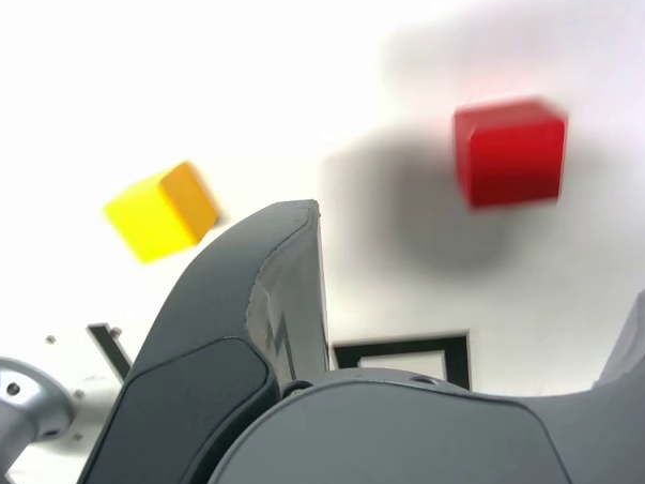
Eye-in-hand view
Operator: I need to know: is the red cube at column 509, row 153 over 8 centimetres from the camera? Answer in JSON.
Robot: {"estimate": true}
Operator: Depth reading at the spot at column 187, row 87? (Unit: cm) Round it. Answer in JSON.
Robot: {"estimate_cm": 22}
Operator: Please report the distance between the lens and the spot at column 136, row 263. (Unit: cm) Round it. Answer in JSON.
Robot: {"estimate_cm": 29}
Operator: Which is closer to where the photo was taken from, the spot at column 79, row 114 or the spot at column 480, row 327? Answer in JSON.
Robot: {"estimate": "spot at column 79, row 114"}
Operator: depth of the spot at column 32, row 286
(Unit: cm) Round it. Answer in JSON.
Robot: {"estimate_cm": 31}
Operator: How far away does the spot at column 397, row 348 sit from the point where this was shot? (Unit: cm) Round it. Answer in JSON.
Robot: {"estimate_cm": 30}
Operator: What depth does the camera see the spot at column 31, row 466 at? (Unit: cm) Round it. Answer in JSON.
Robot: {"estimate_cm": 45}
